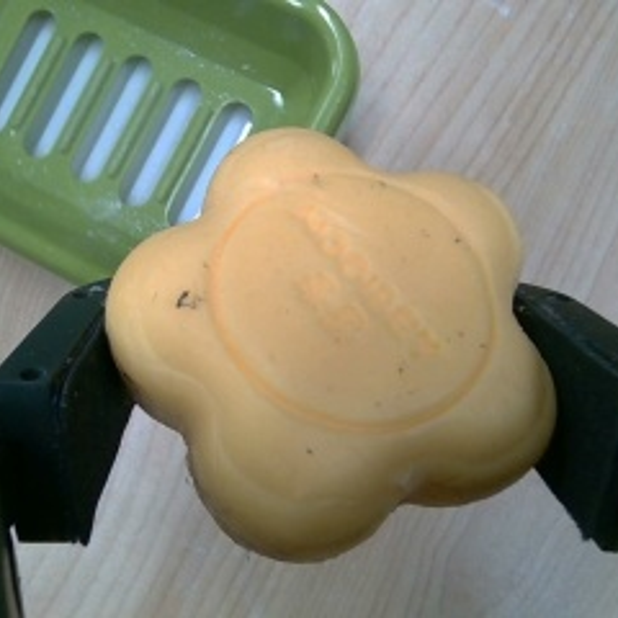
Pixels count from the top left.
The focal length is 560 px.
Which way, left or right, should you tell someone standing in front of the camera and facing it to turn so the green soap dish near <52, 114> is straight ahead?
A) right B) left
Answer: A)
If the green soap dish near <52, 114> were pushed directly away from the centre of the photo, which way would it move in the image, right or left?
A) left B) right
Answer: A)
